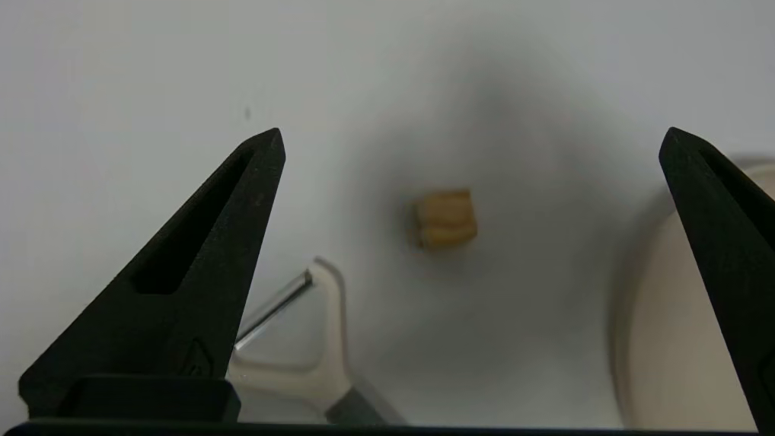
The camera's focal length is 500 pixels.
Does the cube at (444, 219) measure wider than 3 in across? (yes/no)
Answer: No.
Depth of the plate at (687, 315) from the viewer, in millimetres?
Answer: Roughly 283 mm from the viewpoint.
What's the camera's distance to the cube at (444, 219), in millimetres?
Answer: About 256 mm from the camera.
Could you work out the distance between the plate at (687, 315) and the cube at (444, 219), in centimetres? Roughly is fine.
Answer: Approximately 15 cm.
